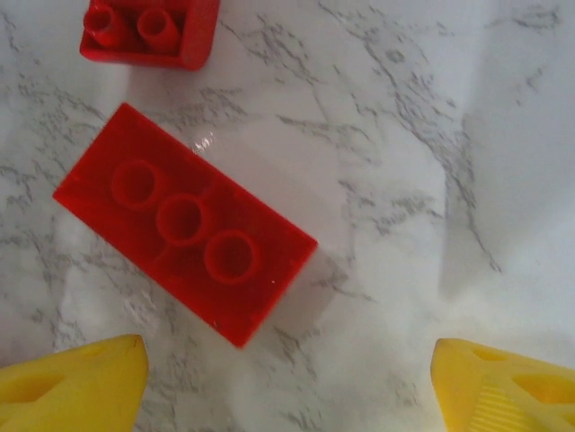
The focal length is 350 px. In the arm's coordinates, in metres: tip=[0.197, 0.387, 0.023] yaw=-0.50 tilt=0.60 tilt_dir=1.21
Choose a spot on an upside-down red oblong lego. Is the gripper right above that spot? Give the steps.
Upside-down red oblong lego: at (183, 220)
Going straight down, the gripper lands at: (293, 347)
Offset right in the image ≈ -0.027 m
Offset up in the image ≈ 0.035 m
Image right, in the arm's axes = (cos(yaw), sin(yaw)) = (cos(-0.50), sin(-0.50)) = (0.878, -0.479)
Image up, in the arm's axes = (-sin(yaw), cos(yaw)) = (0.479, 0.878)
Move = offset right × image right + offset up × image up = -0.027 × (0.878, -0.479) + 0.035 × (0.479, 0.878) = (-0.007, 0.044) m
New position = tip + move = (0.197, 0.387) + (-0.007, 0.044) = (0.190, 0.431) m
Length of the move = √((-0.007)² + 0.044²) = 0.045 m
Lined up (within 0.02 m)? 0.045 ≥ 0.02, so no
